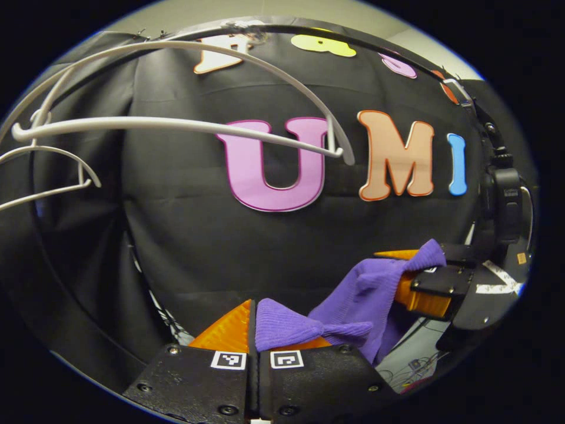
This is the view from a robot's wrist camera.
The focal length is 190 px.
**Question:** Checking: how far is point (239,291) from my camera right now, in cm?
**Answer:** around 52.2 centimeters

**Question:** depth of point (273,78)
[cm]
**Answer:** around 40.3 centimeters

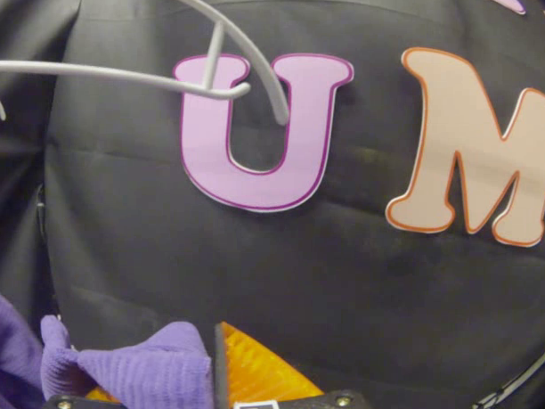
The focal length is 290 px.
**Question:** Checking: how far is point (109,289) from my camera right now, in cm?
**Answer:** around 54.7 centimeters

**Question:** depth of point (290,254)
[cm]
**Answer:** around 47.5 centimeters

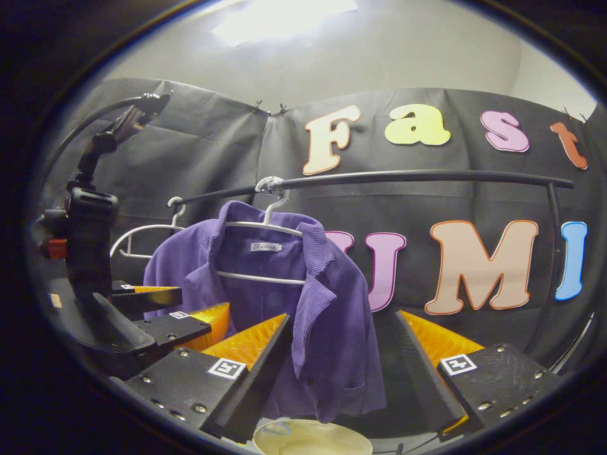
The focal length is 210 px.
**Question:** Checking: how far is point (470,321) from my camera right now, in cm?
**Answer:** around 36.6 centimeters

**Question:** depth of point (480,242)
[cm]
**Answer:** around 37.7 centimeters

